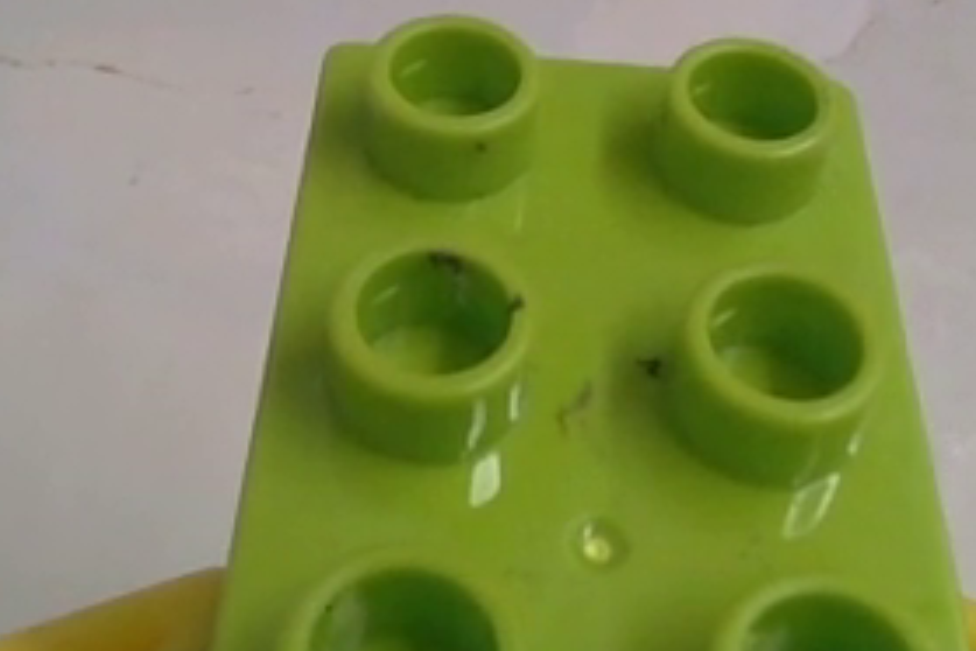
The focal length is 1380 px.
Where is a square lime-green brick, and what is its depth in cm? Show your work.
Location: (589, 477)
Edge pixels: (268, 365), (914, 401)
Span in pixels = sqrt((914 - 268)**2 + (401 - 365)**2) = 647 px
True span ~ 3.7 cm
Distance = focal length * true span / span in pixels = 1380 * 3.7 / 647 = 7.9 cm
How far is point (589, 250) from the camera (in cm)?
8.3
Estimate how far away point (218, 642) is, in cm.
6.6
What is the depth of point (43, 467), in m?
0.174
